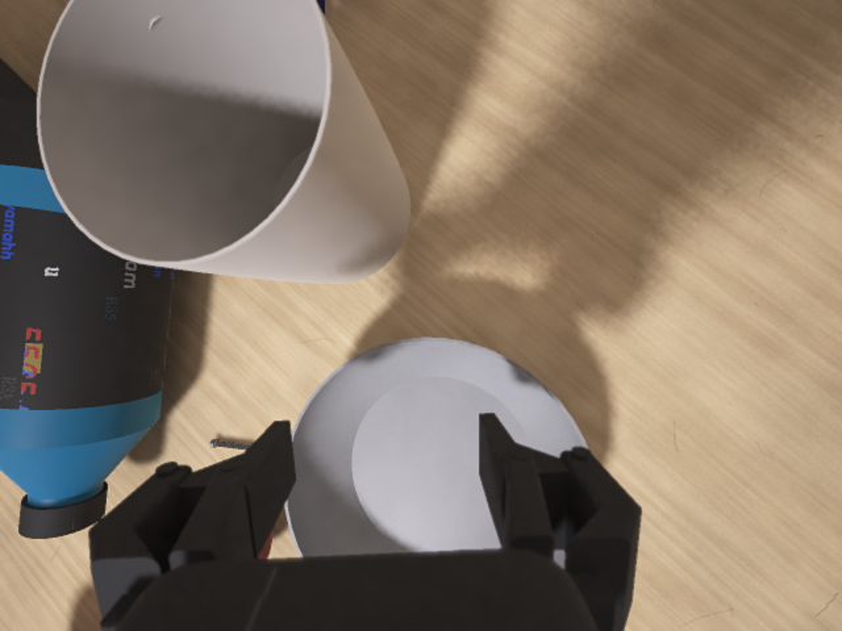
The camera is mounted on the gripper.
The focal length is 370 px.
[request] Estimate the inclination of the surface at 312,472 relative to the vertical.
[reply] 35 degrees
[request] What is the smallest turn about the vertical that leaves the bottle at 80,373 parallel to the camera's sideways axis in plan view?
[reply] 83 degrees
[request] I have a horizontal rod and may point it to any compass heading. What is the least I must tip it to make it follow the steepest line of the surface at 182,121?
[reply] 88 degrees
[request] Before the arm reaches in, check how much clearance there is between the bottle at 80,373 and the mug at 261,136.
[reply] 3cm
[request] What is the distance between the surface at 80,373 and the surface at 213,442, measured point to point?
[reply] 7cm
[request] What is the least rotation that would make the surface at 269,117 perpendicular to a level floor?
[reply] 3 degrees
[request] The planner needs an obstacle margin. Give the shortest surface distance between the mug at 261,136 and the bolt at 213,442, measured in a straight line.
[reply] 9cm
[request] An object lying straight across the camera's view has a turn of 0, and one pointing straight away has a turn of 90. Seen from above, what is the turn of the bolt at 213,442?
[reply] 3 degrees
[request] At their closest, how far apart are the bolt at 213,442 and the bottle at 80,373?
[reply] 3cm
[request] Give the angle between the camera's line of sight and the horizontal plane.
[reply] 79 degrees
